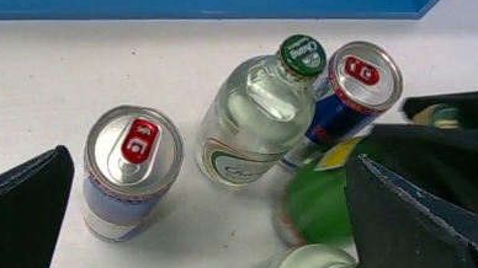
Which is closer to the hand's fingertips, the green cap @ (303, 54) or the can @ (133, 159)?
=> can
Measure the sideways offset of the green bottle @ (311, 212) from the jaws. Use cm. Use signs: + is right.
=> 6.0
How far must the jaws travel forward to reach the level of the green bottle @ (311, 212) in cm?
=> 6.7
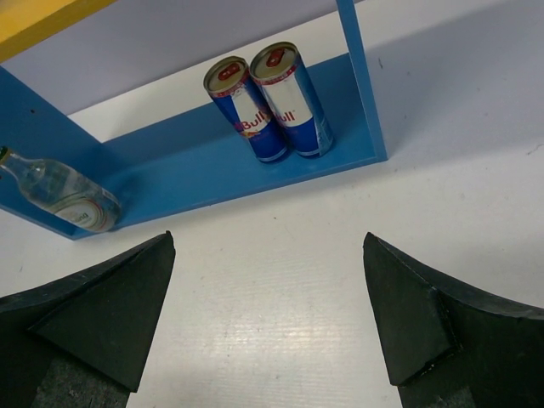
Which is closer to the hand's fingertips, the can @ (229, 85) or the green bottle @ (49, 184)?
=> can
